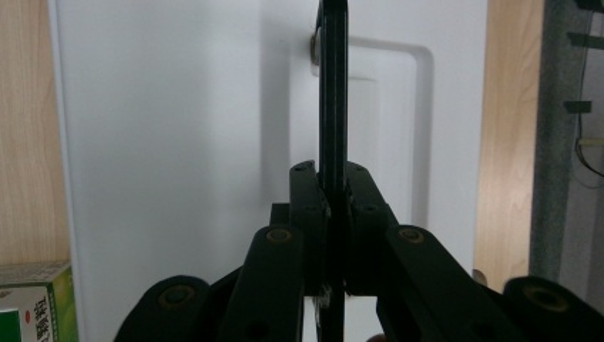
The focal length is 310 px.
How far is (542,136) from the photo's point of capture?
1105 millimetres

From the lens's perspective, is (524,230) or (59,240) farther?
(524,230)

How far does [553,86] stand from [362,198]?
1378 millimetres

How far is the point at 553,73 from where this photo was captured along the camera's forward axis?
108.7 cm

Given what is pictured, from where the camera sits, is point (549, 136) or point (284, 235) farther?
point (549, 136)

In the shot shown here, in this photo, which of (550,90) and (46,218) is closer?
(46,218)

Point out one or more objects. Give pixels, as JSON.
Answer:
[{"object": "white lid", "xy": [177, 128]}]

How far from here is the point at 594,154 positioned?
1.180 metres

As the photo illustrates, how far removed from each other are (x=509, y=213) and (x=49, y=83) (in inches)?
18.02

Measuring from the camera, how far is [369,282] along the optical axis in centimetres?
8.1

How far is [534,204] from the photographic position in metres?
1.132

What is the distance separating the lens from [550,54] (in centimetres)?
107.4

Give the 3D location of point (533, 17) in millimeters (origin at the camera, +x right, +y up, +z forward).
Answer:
(252, 167, 333)

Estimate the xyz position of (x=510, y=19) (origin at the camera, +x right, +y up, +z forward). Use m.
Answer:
(0.224, 0.163, 0.327)

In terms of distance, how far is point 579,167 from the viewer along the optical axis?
3.823 ft

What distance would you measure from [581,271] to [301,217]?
1658 mm

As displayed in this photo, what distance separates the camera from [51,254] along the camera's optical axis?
242 millimetres
